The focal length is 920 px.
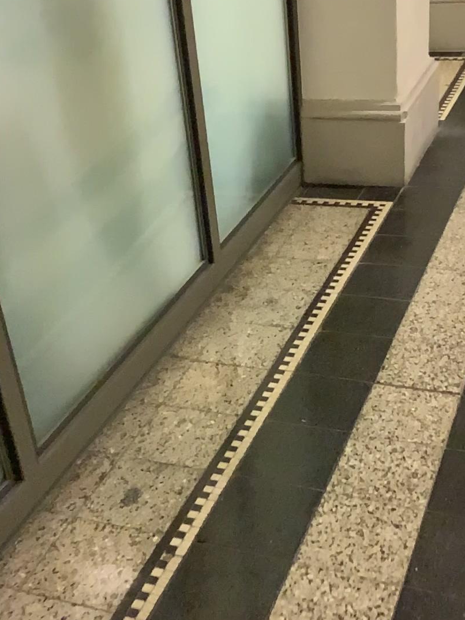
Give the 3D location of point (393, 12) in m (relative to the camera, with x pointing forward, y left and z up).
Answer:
(3.00, -0.53, 0.97)

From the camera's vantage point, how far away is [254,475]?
1.93 meters

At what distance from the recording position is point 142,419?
214 centimetres

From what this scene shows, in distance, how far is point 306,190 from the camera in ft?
10.7

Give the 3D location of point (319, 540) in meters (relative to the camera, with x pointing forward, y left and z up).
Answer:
(1.73, -0.16, -0.43)

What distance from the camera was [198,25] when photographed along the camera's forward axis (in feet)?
7.88

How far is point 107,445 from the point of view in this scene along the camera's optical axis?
207 cm

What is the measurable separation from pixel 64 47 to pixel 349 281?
1.11 metres

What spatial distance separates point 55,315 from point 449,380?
35.9 inches

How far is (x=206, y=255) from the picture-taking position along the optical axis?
269 centimetres

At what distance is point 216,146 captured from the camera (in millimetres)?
2637

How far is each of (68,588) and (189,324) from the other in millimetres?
956

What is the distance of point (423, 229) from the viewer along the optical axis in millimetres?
2895

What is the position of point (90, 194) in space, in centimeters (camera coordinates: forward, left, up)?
(203, 31, 25)

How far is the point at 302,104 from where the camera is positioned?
3.22m

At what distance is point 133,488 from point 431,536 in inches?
24.5
